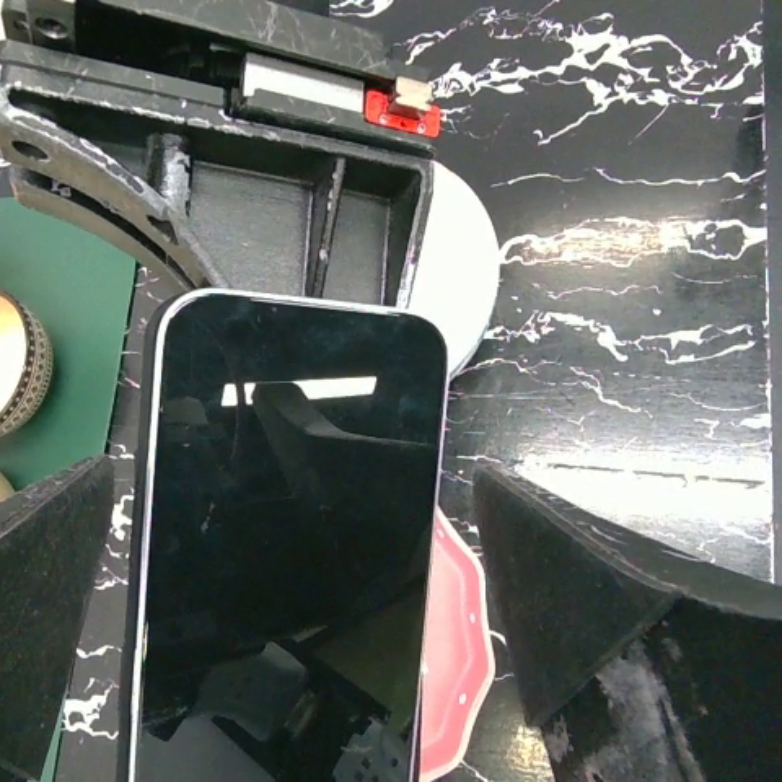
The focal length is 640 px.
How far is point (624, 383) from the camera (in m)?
0.354
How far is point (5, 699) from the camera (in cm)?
9.6
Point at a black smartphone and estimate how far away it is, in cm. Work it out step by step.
Pixel: (294, 411)
Edges: (134, 533), (428, 552)
Apparent size = √((428 − 134)² + (552 − 533)²) = 295 px
Real size ≈ 7.0 cm
Depth = focal length × real size / apparent size = 640 × 7.0 / 295 = 15.2 cm
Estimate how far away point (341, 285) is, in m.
0.161
